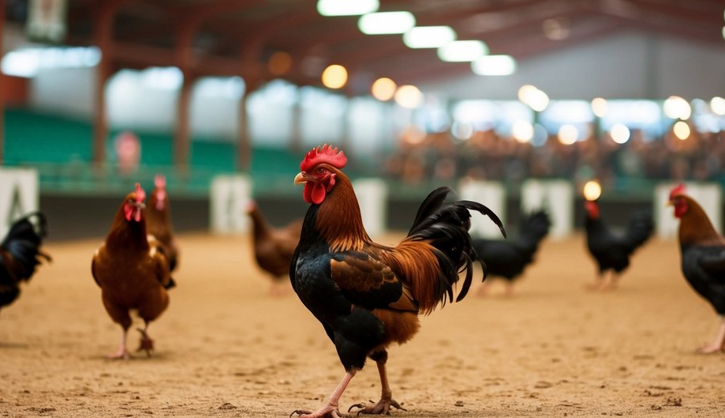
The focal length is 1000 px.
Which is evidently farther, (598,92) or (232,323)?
(598,92)

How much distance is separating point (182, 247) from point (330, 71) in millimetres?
19690

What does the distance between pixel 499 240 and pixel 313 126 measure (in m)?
31.5

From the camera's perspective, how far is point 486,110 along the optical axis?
145ft

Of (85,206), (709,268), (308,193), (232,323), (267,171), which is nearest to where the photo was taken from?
(308,193)

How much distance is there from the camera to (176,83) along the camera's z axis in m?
39.7

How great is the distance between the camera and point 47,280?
1524 cm

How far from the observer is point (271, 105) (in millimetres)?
44098

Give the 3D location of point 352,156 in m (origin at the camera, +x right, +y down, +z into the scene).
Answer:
(-0.47, -2.44, 46.25)

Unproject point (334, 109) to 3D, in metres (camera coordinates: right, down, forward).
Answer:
(-1.30, -4.68, 47.14)

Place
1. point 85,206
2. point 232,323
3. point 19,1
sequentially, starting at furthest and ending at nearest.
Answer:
point 19,1, point 85,206, point 232,323

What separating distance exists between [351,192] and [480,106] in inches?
1522

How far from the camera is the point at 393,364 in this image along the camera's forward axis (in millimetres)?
8735

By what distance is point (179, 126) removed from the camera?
109 feet

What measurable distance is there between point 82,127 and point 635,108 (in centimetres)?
2191

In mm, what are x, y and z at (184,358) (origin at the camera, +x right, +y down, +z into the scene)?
(-1568, 1316, 8873)

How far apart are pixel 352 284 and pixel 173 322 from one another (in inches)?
225

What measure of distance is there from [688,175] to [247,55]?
618 inches

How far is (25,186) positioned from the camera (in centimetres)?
1762

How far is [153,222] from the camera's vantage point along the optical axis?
37.0ft

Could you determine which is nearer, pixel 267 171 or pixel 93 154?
pixel 93 154

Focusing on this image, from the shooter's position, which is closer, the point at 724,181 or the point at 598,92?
the point at 724,181

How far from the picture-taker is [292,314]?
12.3 meters
